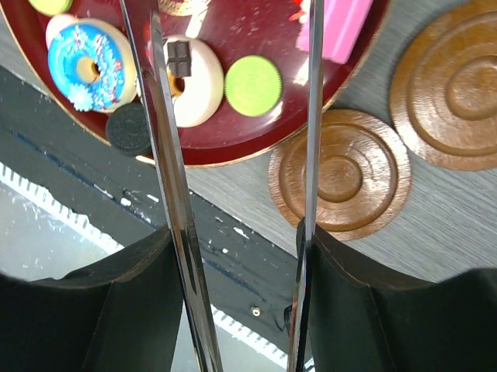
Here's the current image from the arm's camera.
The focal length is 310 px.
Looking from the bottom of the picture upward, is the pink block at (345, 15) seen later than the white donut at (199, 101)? yes
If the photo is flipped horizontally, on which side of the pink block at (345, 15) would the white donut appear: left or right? right
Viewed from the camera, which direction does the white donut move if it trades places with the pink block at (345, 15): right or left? right
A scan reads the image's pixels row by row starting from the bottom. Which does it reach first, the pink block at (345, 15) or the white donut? the white donut
